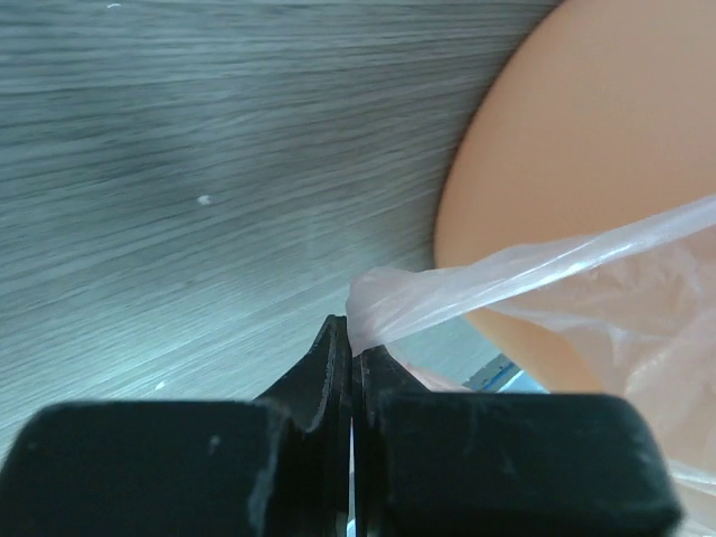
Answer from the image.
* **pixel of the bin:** [582, 169]
